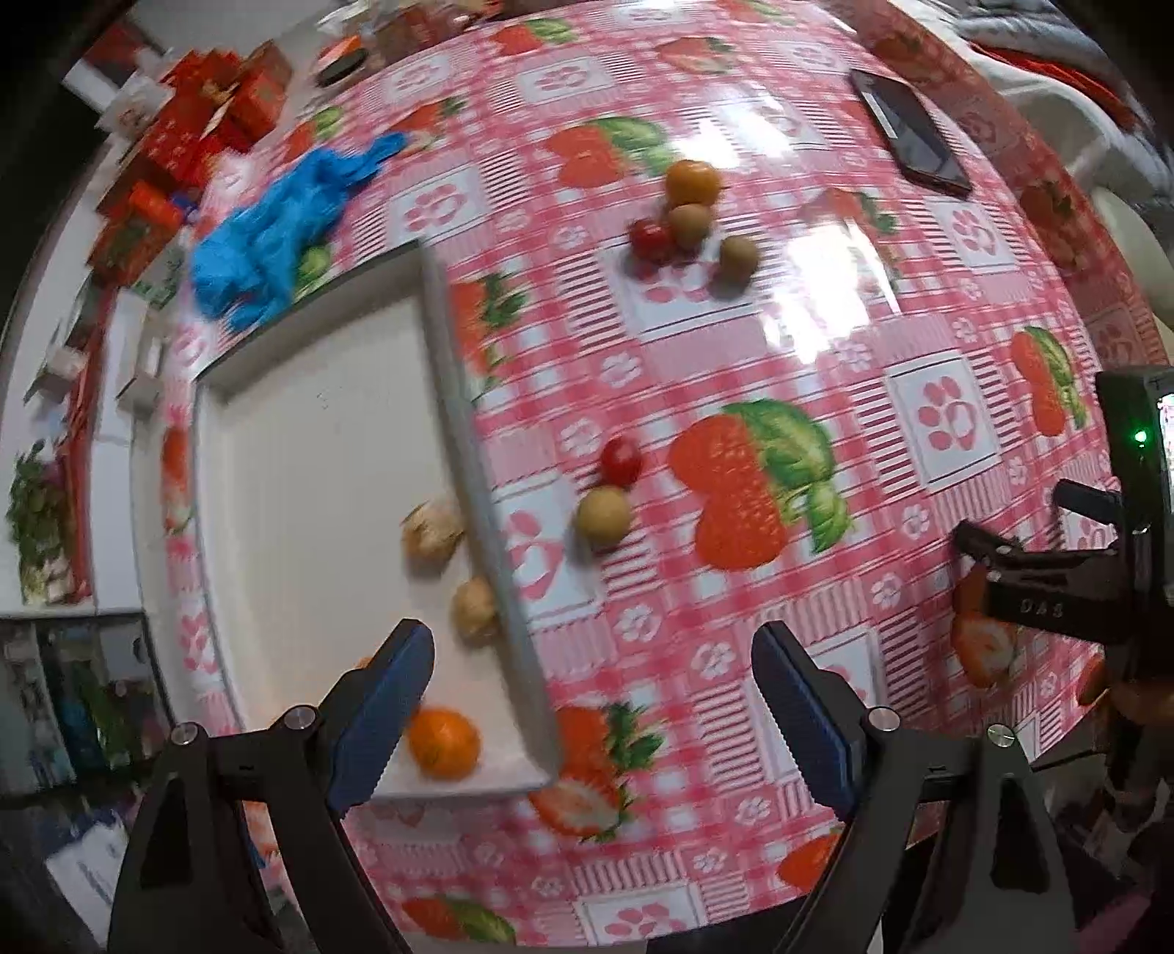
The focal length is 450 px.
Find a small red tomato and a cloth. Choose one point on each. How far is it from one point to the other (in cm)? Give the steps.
Small red tomato: pixel (621, 461), depth ~ 20.4 cm
Cloth: pixel (246, 260), depth ~ 25.1 cm
Gap in the image plane ~ 34.7 cm
Depth gap = 25.1 - 20.4 = 4.7 cm
Straight-line distance = sqrt(gap in the image plane**2 + depth gap**2) = sqrt(34.7**2 + 4.7**2) = 35.0 cm
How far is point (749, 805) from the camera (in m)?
0.192
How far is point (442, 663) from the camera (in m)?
0.217
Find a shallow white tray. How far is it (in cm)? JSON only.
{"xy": [336, 419], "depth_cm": 23.9}
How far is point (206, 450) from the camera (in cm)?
23.4
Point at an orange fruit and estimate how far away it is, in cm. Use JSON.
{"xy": [442, 740], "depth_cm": 18.8}
